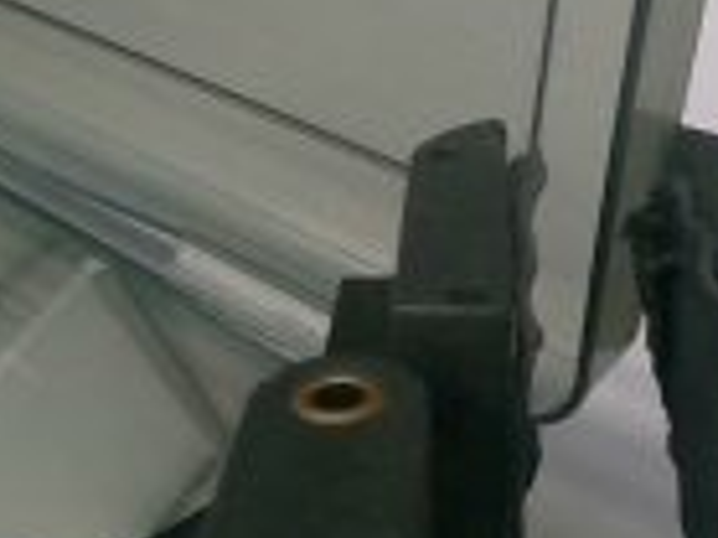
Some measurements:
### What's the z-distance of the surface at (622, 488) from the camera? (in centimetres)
13.6 cm

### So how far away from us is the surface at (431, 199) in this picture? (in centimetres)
8.7 cm

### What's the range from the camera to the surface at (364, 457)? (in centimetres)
6.5 cm

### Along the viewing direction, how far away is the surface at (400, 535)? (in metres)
0.060 m

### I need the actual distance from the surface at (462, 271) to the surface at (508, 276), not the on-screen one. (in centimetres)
0.3 cm

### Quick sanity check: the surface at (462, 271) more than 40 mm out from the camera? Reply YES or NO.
YES

